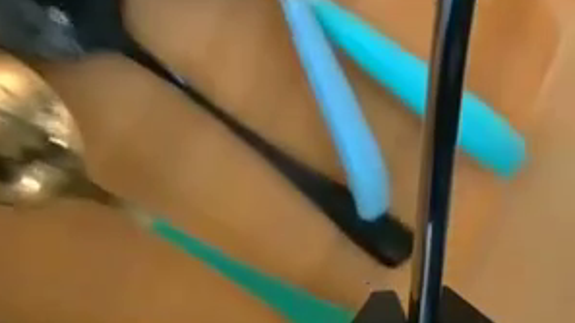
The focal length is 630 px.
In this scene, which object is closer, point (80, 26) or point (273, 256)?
point (80, 26)

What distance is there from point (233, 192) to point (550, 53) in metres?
0.144

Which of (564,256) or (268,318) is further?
(564,256)

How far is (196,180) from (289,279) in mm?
55

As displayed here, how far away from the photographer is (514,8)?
24.8 centimetres

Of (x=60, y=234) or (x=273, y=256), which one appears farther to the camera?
(x=273, y=256)

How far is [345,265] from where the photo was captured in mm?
251

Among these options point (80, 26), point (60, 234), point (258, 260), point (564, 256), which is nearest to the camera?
point (80, 26)

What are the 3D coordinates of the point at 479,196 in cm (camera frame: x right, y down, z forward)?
(8.2, 1.5, 26.2)

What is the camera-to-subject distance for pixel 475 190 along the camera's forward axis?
26.1 cm

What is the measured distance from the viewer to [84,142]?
0.215m

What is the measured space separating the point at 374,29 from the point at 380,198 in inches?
2.42

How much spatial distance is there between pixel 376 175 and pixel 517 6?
0.092 m

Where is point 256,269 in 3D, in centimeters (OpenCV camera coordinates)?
(-1.2, 4.2, 24.1)

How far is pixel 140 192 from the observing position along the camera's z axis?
22.4 centimetres

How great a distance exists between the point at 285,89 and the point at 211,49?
0.029 m

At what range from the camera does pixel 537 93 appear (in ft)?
0.852

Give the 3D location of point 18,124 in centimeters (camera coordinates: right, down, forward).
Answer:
(-8.2, -1.1, 20.2)

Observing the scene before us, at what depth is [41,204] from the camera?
0.697 feet

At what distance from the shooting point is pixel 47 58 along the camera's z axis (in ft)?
0.659

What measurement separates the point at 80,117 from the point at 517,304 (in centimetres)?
20.5

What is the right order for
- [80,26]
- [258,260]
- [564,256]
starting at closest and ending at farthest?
[80,26] → [258,260] → [564,256]

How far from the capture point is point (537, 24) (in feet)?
0.829
